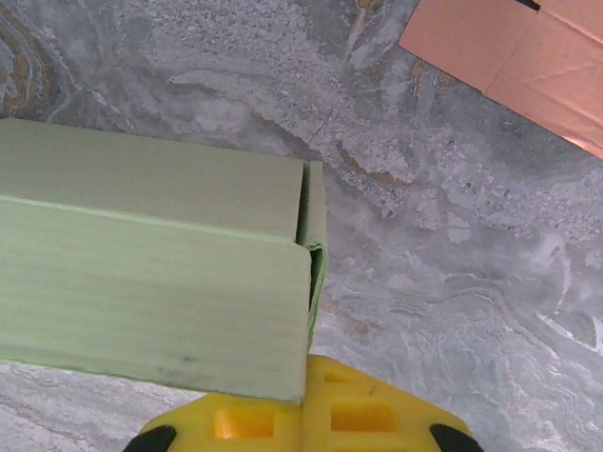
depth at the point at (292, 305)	78 millimetres.
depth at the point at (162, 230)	83 millimetres.
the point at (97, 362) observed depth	68 millimetres.
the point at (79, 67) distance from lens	183 millimetres.
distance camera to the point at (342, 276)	209 millimetres.
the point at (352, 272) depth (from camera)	208 millimetres.
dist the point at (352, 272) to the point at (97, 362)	152 millimetres.
